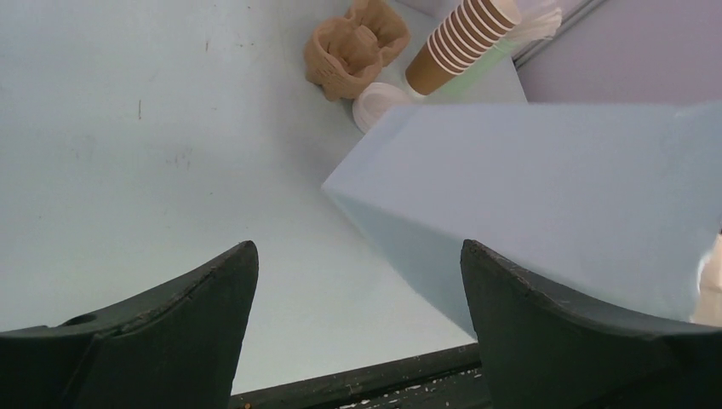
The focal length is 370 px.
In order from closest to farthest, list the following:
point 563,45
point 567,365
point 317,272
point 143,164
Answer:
1. point 567,365
2. point 143,164
3. point 317,272
4. point 563,45

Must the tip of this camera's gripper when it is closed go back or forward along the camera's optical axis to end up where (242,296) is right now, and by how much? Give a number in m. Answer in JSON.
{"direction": "back", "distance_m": 0.020}

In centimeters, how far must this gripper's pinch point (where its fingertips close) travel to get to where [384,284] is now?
36.8

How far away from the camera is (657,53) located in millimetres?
771

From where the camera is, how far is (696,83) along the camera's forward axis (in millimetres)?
717

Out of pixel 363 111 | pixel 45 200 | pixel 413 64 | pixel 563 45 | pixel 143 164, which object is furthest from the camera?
pixel 563 45

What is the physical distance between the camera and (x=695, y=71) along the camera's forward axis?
0.720 metres

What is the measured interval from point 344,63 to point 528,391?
55.4 centimetres

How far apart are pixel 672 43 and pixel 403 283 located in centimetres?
76.9

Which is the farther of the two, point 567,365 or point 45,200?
point 45,200

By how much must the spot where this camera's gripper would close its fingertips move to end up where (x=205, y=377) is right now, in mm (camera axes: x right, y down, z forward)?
(-42, 29, -50)

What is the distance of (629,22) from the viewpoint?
818mm

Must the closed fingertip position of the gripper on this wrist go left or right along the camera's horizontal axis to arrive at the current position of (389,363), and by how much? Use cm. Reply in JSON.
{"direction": "right", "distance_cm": 3.5}

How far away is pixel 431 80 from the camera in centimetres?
65.6

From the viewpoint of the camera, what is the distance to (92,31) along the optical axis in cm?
41.9

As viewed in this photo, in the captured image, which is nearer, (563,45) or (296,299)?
(296,299)

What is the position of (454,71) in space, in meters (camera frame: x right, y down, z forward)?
(0.158, -0.232, 0.629)

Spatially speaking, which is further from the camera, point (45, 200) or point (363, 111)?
point (363, 111)

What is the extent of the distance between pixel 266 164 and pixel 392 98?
0.248 metres

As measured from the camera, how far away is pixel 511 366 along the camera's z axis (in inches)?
3.95

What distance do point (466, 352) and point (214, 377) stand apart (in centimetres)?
50.3

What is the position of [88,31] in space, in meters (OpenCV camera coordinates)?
(-0.316, -0.201, 0.417)

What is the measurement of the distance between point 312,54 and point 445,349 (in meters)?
0.455

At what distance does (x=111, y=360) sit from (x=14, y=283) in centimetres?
35.2

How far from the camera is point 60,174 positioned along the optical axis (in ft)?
1.154

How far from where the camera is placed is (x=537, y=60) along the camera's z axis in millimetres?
1003

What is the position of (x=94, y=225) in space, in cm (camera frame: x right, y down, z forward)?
(-26.0, 1.9, 35.2)
